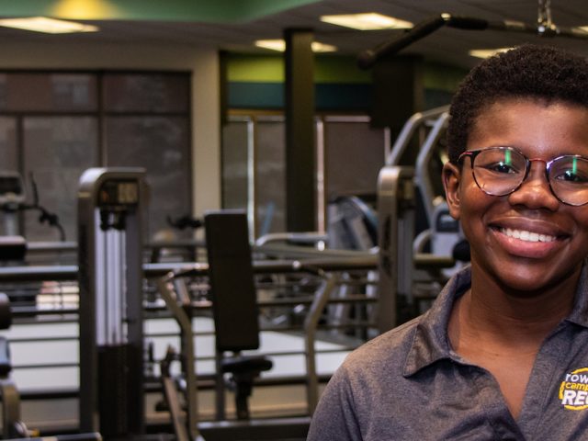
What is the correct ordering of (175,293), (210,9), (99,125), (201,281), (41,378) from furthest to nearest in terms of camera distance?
1. (99,125)
2. (210,9)
3. (201,281)
4. (41,378)
5. (175,293)

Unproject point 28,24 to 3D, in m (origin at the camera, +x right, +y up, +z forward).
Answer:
(-2.83, 2.09, 11.55)

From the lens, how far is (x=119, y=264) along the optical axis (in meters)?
3.86

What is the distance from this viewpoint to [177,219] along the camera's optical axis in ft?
42.1

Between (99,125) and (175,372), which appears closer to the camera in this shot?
(175,372)

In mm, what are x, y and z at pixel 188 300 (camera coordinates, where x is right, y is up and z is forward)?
(-413, -315, 4250)

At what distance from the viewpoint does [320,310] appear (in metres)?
4.31

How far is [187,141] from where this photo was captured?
13641 mm

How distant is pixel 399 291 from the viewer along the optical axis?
433cm

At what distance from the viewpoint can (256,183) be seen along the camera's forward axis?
46.8 feet

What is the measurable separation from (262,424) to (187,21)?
7682mm

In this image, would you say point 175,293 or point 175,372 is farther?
point 175,372

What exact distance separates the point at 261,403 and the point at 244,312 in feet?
3.59

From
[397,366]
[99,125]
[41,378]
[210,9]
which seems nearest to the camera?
[397,366]

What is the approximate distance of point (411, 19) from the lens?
34.7ft

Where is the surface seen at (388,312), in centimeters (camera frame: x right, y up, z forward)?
(37, -37, 429)

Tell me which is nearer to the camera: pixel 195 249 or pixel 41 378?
pixel 41 378

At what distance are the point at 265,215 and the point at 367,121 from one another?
6.22 ft

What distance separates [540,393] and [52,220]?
32.3 ft

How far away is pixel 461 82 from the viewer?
40.7 inches

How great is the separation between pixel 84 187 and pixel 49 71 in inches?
382

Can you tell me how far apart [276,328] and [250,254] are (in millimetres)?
701

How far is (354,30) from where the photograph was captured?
38.3ft
